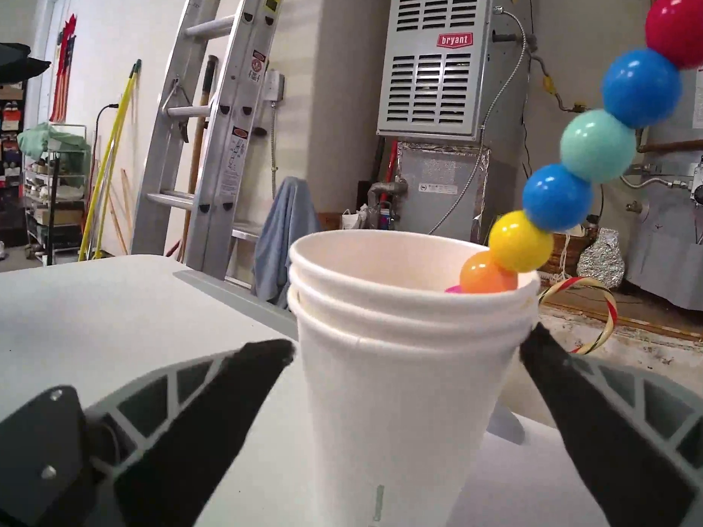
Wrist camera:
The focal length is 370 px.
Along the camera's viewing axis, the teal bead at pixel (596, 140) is 7.7 centimeters out.
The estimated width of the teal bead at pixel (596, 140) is 1.6 centimeters.
